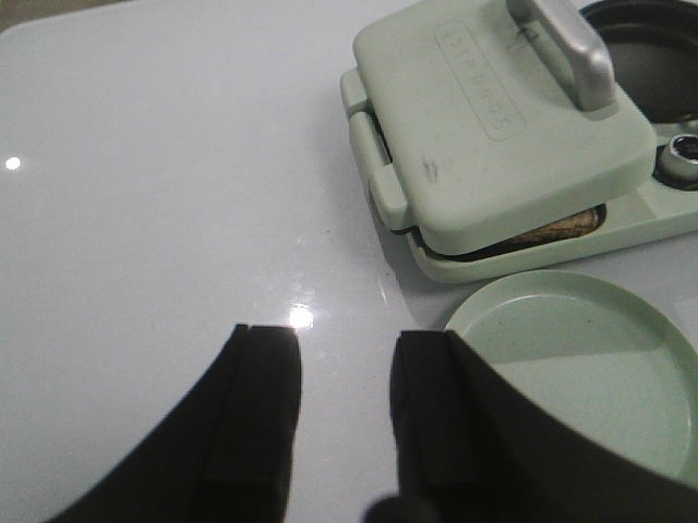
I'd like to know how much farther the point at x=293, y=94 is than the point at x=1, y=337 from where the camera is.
16.6 cm, approximately.
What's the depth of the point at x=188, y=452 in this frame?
That's 7.5 cm.
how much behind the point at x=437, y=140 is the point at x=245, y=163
16.2 cm, approximately.
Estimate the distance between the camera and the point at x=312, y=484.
The point at x=312, y=484 sits about 36.6 cm away.
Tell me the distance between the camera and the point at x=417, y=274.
Approximately 45.7 cm.
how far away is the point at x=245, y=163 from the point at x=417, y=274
About 22.5 cm, straight-line.
